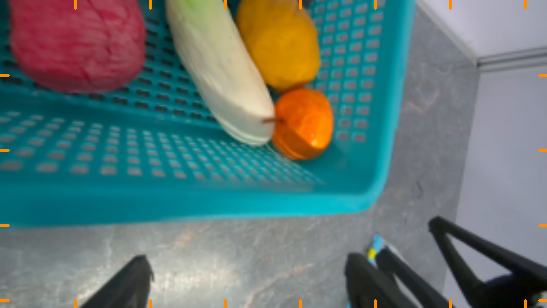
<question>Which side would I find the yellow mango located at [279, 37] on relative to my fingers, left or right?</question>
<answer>right</answer>
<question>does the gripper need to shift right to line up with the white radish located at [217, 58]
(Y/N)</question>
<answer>N</answer>
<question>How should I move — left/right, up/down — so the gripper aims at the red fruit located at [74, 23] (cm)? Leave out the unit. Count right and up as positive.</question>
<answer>-7.9, 8.8</answer>
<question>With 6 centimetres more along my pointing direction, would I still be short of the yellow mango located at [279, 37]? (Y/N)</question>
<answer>Y</answer>
